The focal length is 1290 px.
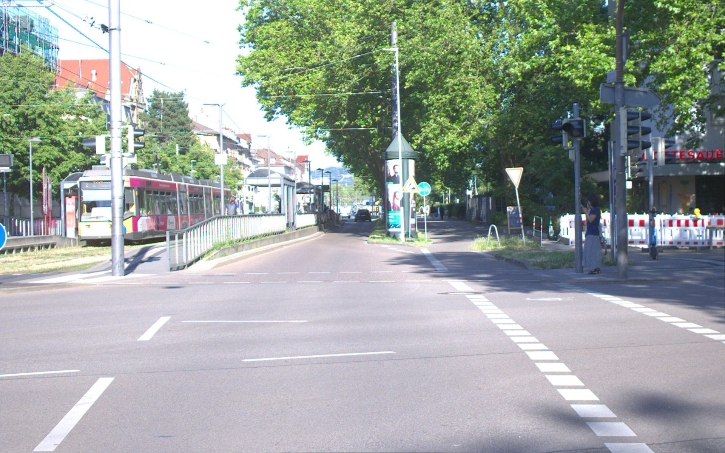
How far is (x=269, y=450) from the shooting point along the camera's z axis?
760 centimetres

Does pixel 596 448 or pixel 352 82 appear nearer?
pixel 596 448

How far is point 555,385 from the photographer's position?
10.2 m

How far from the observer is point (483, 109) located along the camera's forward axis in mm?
66459

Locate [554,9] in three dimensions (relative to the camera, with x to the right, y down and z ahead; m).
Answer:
(6.49, -7.02, 43.04)

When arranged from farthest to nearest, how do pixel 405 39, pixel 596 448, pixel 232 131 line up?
pixel 405 39 > pixel 232 131 > pixel 596 448

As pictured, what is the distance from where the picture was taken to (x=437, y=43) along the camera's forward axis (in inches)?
2511

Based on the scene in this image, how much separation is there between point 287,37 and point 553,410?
72.0m

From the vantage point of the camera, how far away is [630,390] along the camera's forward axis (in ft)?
32.7

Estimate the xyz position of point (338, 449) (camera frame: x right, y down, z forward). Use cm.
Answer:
(-13, 134, 763)

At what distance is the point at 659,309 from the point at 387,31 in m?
55.3

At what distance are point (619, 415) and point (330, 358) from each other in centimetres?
346

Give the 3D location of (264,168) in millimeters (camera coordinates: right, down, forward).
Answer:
(-4673, -2618, 63556)

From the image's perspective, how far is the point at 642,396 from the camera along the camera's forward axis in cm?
968

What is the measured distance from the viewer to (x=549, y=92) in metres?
66.6

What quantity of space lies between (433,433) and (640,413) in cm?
167

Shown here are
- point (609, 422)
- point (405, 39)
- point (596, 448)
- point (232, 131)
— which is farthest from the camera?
point (405, 39)

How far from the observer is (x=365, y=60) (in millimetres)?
73437

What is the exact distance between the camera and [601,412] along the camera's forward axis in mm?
9013

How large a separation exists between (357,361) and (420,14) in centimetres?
5405

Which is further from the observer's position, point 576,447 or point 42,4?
point 42,4

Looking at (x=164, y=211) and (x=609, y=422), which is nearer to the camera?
(x=609, y=422)

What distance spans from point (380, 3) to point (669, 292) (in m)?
53.4
